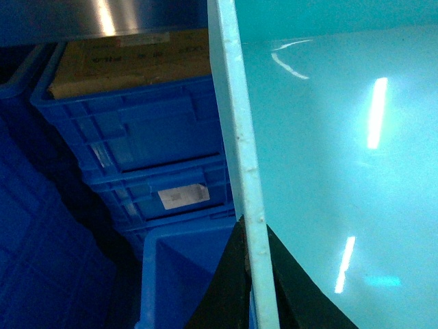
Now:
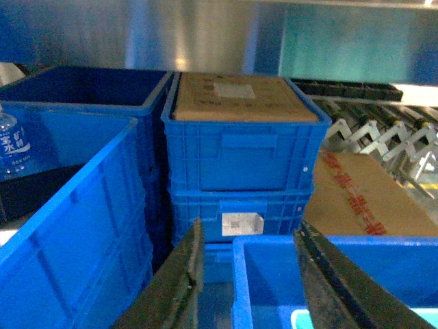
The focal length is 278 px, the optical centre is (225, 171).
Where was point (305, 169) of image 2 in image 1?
hidden
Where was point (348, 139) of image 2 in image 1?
hidden
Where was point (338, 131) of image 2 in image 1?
hidden
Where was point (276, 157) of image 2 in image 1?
[199, 121]
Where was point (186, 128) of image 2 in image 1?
[69, 108]
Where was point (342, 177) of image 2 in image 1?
hidden
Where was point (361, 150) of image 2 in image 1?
hidden
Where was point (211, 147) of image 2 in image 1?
[113, 124]
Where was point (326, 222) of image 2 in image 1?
hidden
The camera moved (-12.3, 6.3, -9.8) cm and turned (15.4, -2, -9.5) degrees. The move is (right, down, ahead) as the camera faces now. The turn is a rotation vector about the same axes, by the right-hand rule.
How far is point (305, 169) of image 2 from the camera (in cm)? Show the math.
Same point in image 1: hidden, so can't triangulate
Depth ≈ 57.5 cm
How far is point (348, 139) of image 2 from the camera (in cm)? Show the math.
Same point in image 1: hidden, so can't triangulate
Depth ≈ 104.9 cm
